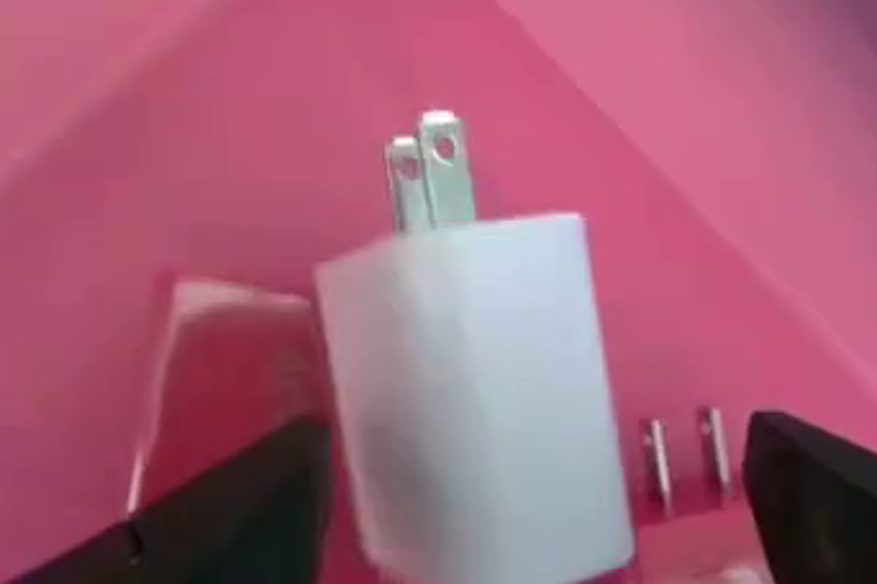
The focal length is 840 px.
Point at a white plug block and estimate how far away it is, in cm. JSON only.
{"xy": [460, 316], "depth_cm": 10.0}
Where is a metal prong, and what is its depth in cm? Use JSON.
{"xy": [655, 436], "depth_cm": 17.5}
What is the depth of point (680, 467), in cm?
17.6
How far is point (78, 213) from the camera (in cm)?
15.0
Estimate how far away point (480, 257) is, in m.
0.102
